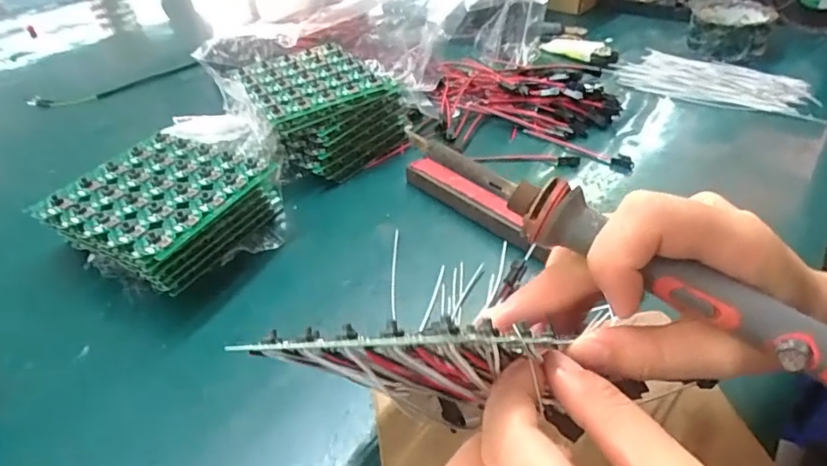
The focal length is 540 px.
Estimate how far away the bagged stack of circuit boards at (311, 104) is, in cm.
48.4
